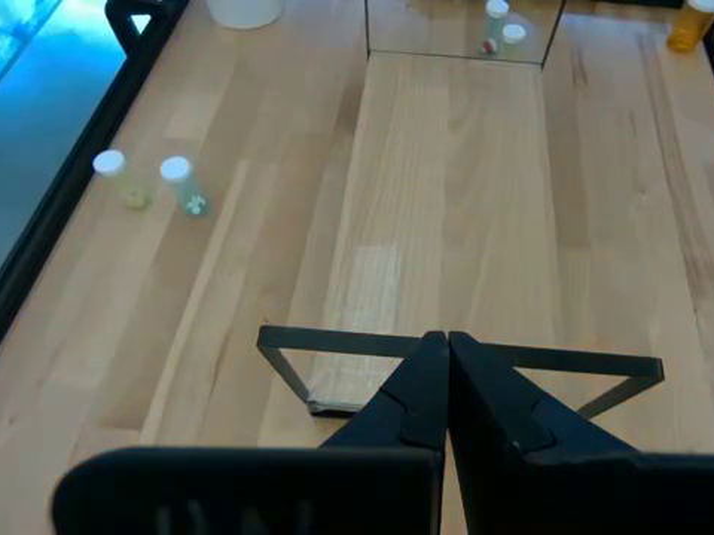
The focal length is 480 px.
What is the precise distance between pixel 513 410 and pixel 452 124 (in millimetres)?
465

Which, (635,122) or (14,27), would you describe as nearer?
(635,122)

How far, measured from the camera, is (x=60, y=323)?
1.477 feet

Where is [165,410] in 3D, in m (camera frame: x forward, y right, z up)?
(0.406, -0.154, -0.117)

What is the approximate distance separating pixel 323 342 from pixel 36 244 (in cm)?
37.9

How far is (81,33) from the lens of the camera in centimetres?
190.3

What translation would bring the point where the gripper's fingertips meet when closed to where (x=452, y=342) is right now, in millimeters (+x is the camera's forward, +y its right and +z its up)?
(-13, -2, 5)

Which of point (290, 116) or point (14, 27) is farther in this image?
point (14, 27)

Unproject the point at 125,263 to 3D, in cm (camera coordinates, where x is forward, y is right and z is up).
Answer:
(47.8, -21.8, 0.3)

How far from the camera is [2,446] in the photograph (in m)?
0.399

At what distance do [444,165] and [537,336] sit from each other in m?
0.189

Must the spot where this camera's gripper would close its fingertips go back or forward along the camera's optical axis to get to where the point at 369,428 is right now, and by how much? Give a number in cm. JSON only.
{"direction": "back", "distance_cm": 4.5}

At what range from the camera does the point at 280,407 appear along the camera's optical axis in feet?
1.317

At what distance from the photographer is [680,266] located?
44.7cm

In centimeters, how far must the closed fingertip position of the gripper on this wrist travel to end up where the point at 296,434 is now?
31.2

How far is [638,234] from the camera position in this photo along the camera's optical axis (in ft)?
1.535

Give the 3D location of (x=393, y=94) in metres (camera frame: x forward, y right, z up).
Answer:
(0.514, 0.040, 0.185)

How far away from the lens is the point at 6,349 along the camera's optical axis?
439 millimetres

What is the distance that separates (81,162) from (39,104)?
1.502 m

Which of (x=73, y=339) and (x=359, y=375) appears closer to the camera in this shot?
(x=359, y=375)

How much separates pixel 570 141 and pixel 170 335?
467 mm

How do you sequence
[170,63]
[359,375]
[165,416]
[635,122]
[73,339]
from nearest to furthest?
[359,375] → [165,416] → [73,339] → [635,122] → [170,63]

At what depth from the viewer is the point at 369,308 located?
394 mm

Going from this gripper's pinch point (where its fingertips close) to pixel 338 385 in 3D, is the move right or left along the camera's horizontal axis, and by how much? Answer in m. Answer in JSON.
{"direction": "left", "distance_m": 0.034}

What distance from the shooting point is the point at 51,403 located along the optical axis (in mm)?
414

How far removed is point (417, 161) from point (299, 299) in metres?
0.175

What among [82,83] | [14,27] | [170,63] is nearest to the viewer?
[170,63]
